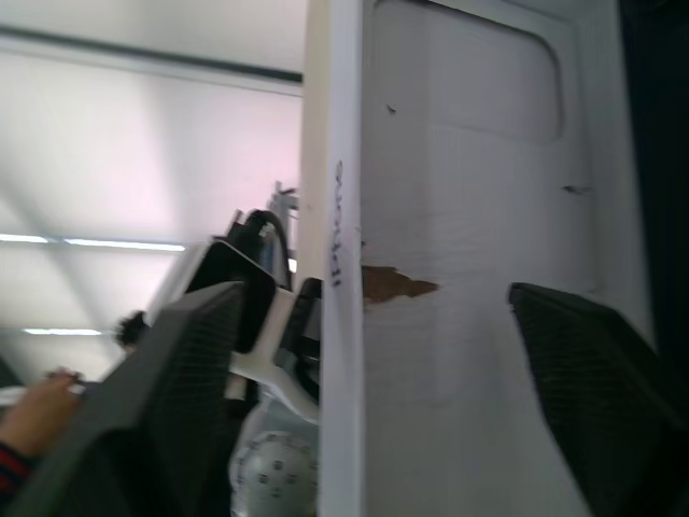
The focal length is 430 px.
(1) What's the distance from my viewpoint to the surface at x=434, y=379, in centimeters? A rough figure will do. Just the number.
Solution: 11
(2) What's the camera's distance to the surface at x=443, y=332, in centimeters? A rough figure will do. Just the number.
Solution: 12
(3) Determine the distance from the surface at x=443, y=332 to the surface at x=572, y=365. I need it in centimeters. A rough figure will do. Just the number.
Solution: 4
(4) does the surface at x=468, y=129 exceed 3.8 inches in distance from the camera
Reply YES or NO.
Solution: YES
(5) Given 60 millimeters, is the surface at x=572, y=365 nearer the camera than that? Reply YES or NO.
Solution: NO
